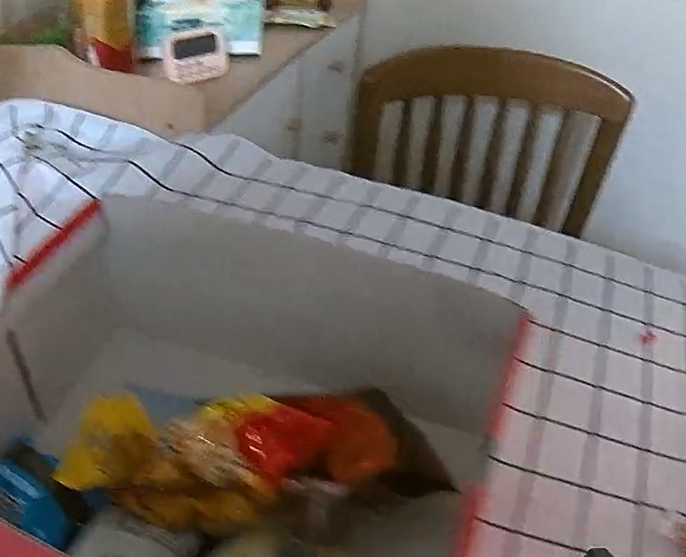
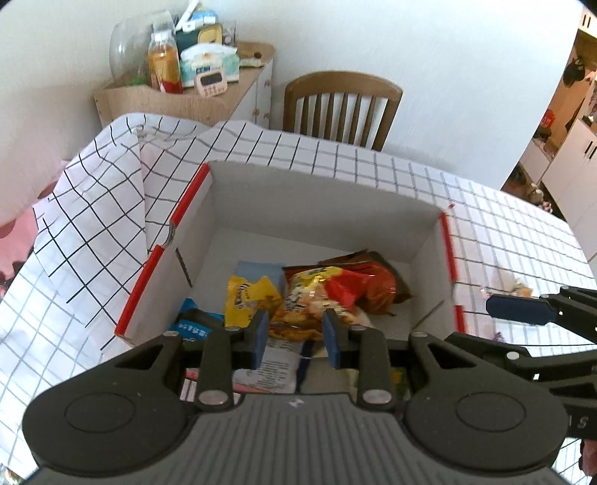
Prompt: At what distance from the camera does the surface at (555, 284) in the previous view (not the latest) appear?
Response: 0.533 metres

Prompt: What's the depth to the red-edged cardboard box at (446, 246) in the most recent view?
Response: 0.259 metres

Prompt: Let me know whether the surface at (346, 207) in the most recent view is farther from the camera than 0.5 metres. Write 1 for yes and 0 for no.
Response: 0

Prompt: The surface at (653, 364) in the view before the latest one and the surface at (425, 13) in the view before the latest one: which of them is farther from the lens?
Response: the surface at (425, 13) in the view before the latest one

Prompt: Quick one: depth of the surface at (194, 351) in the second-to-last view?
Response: 0.442 metres

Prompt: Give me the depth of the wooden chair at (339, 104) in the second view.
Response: 0.868 metres

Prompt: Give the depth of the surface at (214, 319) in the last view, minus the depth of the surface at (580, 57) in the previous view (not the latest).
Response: -0.824 metres

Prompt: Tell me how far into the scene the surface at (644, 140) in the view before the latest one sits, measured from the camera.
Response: 1.116 metres

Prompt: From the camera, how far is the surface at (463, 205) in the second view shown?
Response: 0.463 metres

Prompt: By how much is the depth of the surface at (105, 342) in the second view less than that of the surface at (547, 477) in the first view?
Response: 0.135 metres

